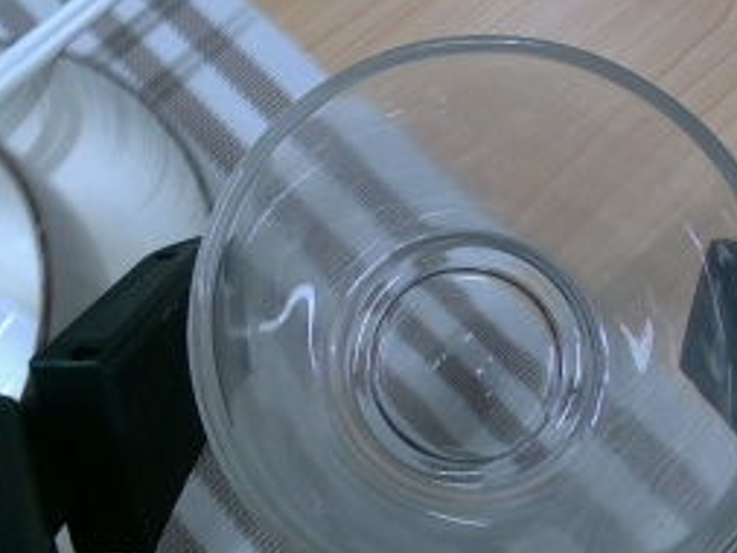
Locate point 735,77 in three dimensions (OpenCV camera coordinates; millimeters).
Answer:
(116, -63, 190)

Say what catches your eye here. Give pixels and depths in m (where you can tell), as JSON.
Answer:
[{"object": "white stick", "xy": [62, 21], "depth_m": 0.209}, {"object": "clear drinking glass", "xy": [493, 196]}]

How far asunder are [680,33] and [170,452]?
7.80 inches

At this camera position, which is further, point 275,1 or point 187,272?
point 275,1

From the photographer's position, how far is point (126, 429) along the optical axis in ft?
0.23

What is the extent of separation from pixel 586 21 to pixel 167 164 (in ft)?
0.47

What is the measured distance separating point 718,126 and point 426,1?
0.343ft

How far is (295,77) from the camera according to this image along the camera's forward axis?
8.53 inches

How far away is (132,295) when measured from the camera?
83 mm

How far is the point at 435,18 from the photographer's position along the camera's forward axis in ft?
0.70

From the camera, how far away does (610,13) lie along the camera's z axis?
0.20m

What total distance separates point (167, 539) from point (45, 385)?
0.463ft

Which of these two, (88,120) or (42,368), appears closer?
(42,368)

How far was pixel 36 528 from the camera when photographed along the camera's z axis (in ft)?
0.18

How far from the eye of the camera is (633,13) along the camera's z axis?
7.89 inches

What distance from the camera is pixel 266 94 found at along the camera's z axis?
218 mm

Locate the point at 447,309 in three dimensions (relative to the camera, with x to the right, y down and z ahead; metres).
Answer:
(0.021, 0.009, 0.165)

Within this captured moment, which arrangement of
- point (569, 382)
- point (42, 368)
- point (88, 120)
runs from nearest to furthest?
point (42, 368) < point (569, 382) < point (88, 120)
